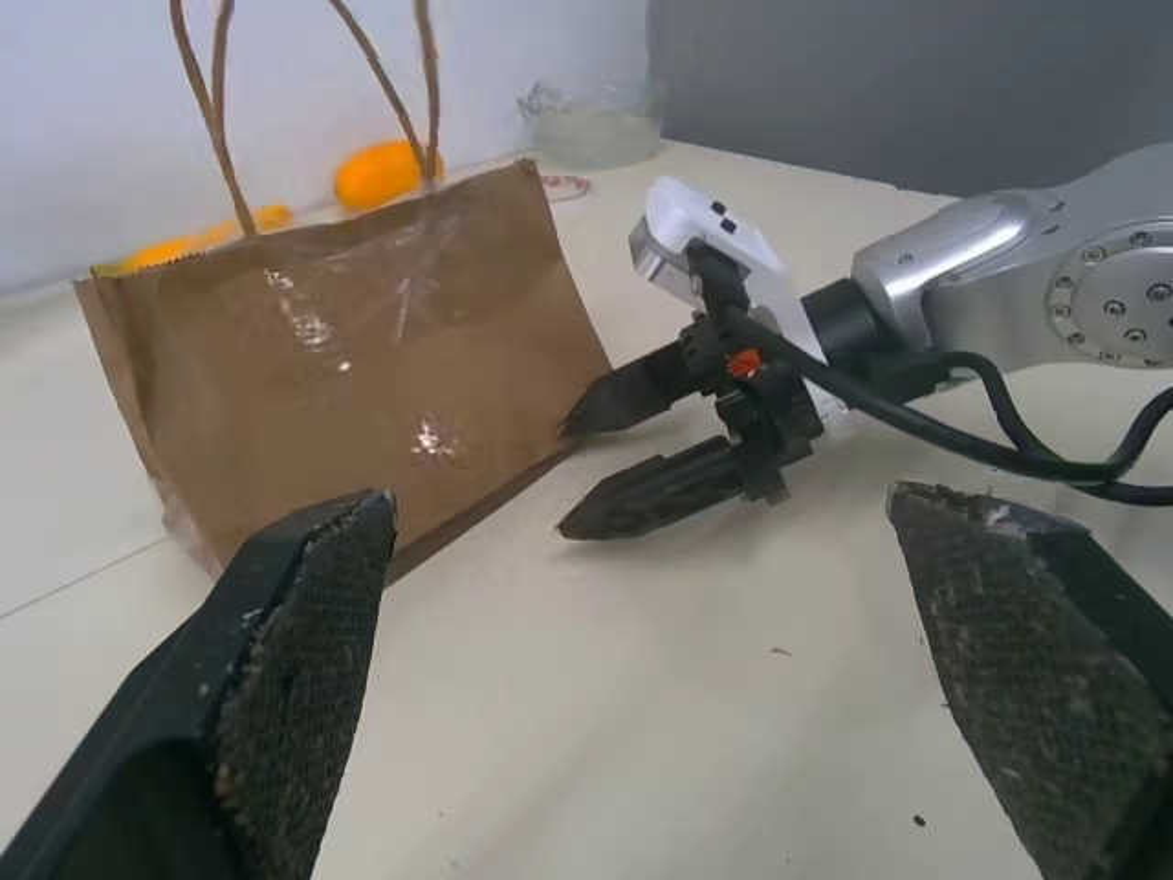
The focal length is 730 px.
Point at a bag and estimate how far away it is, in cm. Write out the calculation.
Position in the image: (350, 349)
Endpoints: (100, 354), (541, 190)
Apparent size = √((541 − 100)² + (354 − 190)²) = 471 px
Real size ≈ 18.6 cm
Depth = focal length × real size ÷ apparent size = 730 × 18.6 ÷ 471 = 28.8 cm
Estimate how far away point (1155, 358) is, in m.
0.219
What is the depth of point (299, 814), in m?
0.069
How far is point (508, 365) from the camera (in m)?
0.314
